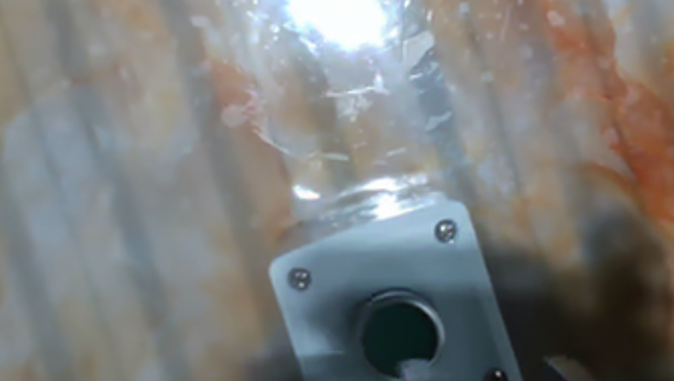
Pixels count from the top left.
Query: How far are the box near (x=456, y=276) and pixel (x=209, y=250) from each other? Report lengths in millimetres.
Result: 118 millimetres
